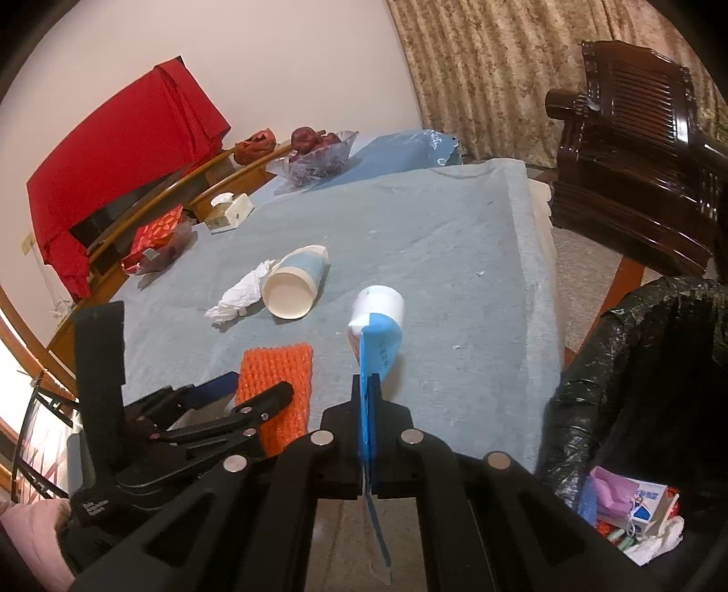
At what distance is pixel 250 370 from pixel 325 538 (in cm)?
15.4

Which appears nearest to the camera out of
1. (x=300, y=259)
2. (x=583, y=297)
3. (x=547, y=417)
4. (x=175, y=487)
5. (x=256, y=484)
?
(x=256, y=484)

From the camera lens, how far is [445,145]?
2.681 ft

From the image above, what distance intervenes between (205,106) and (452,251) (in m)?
1.470

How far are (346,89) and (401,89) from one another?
578 mm

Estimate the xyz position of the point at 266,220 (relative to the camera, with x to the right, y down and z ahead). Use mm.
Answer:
(-209, -192, 550)

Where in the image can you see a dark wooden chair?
(637, 150)

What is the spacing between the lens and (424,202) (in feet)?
1.177

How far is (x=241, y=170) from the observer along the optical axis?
1193mm

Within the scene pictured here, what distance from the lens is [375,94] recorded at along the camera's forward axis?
173.6 centimetres

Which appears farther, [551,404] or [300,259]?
[300,259]

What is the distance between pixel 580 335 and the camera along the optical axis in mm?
656

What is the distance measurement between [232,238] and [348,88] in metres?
1.830

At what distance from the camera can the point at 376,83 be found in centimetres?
169.0

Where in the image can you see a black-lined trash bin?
(637, 364)

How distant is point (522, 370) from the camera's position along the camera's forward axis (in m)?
0.146

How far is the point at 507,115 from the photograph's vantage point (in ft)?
4.856

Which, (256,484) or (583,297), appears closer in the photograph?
(256,484)

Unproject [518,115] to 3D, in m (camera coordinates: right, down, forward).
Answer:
(1.100, -1.392, 1.413)
